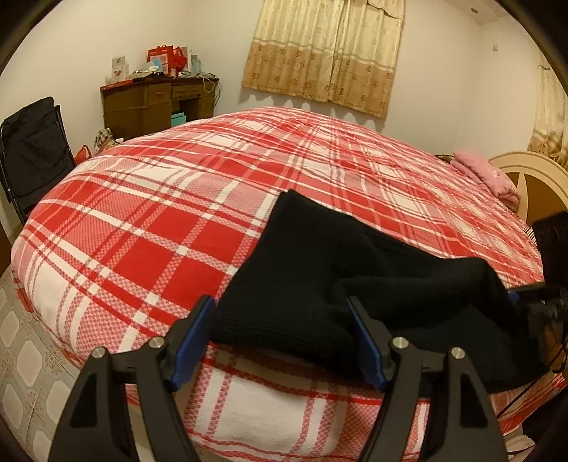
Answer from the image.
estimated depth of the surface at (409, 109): 64.3 in.
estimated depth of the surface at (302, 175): 11.1 in.
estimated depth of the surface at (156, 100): 45.9 in.
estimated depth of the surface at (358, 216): 9.2 in.
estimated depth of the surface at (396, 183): 14.7 in.
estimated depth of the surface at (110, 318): 3.4 in.
